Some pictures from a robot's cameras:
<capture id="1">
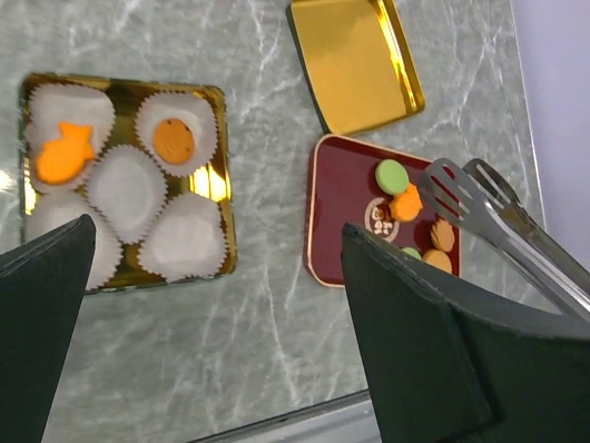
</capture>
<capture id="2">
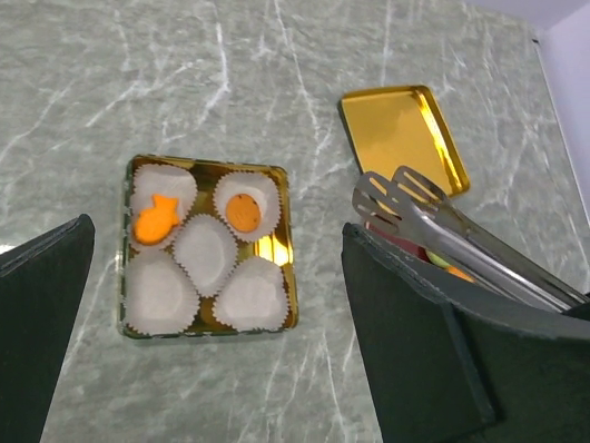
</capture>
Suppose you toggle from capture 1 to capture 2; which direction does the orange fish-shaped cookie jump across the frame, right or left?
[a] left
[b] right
[b] right
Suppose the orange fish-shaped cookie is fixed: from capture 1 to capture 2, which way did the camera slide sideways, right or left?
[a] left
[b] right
[a] left
